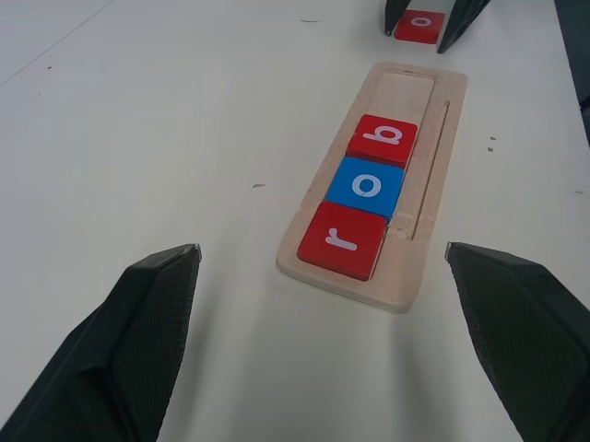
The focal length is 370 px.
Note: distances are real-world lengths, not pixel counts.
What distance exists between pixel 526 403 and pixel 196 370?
0.112m

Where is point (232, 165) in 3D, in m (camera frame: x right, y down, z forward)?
(-0.035, -0.033, 0.208)

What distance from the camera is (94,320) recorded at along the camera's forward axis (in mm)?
64

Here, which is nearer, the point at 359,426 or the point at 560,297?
the point at 560,297

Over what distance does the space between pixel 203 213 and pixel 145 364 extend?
125 mm

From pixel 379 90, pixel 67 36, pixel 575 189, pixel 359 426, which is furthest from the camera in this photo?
pixel 67 36

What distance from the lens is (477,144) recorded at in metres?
0.206

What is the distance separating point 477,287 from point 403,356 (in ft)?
0.203

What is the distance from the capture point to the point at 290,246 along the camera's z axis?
16.2cm

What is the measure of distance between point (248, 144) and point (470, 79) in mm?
155

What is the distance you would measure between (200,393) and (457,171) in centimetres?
16.3

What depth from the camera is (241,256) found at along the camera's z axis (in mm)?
171

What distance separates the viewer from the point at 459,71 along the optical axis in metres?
0.250

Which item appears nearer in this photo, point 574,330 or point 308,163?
point 574,330

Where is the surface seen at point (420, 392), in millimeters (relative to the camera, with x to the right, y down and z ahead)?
(45, 61, 131)

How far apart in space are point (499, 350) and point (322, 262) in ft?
0.264

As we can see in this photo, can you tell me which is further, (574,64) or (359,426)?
(574,64)

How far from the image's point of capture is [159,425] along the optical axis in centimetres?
7.3

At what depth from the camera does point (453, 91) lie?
0.753 feet

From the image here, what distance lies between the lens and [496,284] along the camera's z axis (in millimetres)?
81

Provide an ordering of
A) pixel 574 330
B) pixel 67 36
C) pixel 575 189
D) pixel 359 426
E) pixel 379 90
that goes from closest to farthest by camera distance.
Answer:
pixel 574 330 → pixel 359 426 → pixel 575 189 → pixel 379 90 → pixel 67 36

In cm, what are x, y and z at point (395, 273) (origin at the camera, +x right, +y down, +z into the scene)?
(4.2, 2.1, 15.3)

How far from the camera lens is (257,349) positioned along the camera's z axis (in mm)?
144
